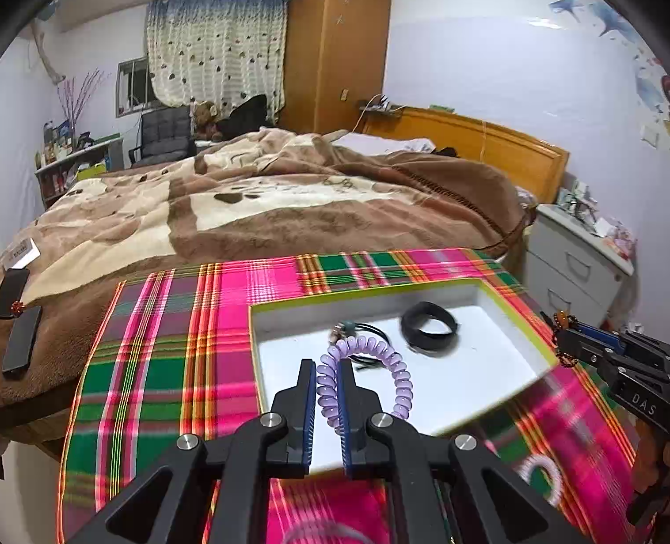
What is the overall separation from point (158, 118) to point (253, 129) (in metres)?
0.851

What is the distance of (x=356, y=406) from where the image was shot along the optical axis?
0.273 ft

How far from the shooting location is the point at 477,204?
788 mm

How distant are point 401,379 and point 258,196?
665 mm

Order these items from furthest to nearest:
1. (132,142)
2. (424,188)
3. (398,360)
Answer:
(132,142), (424,188), (398,360)

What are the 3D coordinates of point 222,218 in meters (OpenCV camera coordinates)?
(-0.260, -0.130, 0.590)

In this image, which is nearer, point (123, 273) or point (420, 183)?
point (123, 273)

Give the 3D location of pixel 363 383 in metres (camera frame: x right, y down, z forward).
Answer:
(0.024, 0.091, 0.209)

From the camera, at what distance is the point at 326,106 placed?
1.688 metres

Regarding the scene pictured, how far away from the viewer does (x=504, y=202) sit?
741 millimetres

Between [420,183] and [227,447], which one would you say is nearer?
[227,447]

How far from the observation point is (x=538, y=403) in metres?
0.192

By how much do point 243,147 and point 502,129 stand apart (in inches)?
50.33

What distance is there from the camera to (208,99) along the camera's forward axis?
1845mm

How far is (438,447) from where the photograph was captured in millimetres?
63

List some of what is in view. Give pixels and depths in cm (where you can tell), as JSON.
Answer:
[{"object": "lilac spiral coil hair tie", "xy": [375, 358]}, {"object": "pink-and-green plaid cloth", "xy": [154, 376], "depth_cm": 18.4}, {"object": "brown plush blanket", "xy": [265, 208], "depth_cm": 63.8}]

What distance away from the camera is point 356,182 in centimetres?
92.7

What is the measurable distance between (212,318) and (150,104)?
249.1cm
